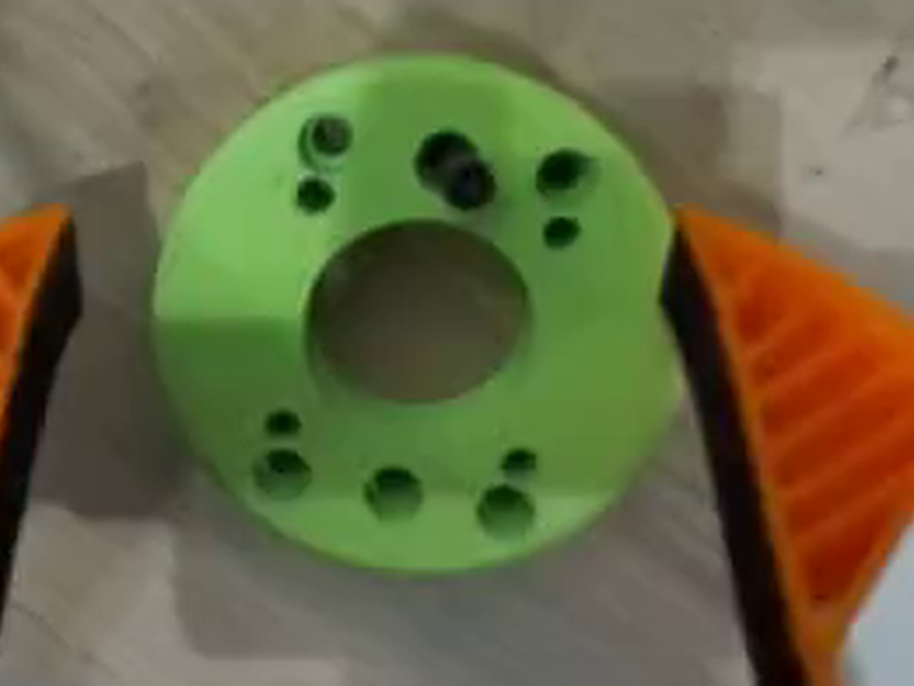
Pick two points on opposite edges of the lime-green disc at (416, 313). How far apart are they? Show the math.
Actual size ≈ 8.7 cm
Opposite edges: (416, 57), (416, 568)
Apparent size = 568 − 57 = 511 px
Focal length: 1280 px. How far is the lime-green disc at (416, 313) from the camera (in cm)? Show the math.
Depth = focal length × actual size ÷ apparent size = 1280 × 8.7 ÷ 511 = 21.8 cm
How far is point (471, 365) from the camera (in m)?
0.231
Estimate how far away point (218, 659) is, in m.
0.243
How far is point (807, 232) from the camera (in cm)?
22.6
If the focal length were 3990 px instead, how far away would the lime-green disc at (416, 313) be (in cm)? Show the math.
Depth = focal length × actual size ÷ apparent size = 3990 × 8.7 ÷ 511 = 67.9 cm
